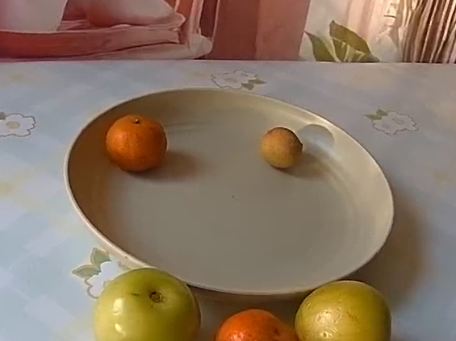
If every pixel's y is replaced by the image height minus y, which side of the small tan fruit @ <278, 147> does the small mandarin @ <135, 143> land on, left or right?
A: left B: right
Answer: A
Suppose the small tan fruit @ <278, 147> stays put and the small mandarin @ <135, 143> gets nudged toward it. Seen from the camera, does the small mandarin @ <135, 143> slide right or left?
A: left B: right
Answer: B
